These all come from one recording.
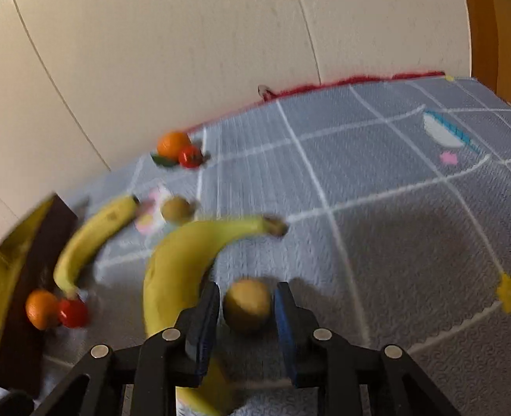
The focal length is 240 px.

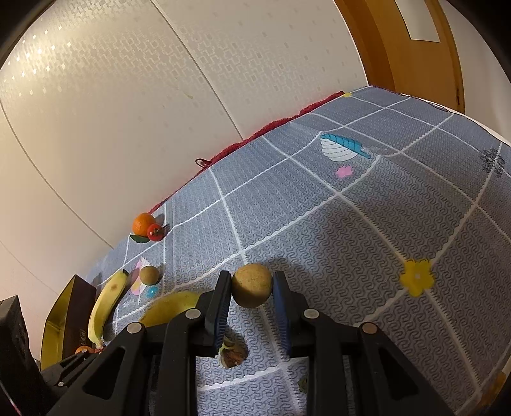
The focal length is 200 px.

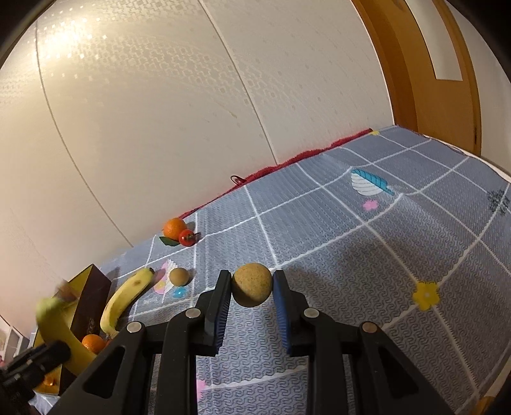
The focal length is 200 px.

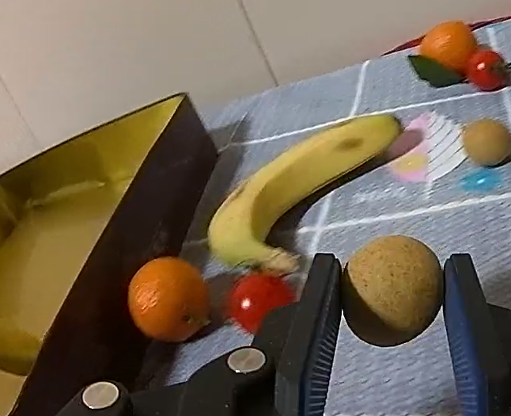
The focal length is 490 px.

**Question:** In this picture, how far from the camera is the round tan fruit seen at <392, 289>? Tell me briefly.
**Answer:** It's about 111 mm away.

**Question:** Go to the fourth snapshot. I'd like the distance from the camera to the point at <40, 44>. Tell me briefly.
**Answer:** It's 549 mm away.

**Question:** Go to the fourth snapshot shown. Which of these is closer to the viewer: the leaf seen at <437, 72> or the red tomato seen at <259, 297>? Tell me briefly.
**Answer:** The red tomato, it seems.

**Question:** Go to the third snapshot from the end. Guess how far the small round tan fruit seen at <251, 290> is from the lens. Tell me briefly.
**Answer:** The camera is 111 mm from the small round tan fruit seen at <251, 290>.

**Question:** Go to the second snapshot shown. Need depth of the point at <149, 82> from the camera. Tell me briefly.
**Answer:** About 240 mm from the camera.

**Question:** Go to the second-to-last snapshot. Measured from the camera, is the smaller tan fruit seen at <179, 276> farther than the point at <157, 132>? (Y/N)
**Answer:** N.

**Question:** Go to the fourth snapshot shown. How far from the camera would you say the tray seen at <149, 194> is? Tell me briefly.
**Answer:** The camera is 284 mm from the tray seen at <149, 194>.

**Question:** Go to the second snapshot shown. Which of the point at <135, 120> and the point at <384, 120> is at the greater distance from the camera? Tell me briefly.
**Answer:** That would be the point at <135, 120>.

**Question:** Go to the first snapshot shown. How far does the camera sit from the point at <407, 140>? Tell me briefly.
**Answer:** Around 196 mm.

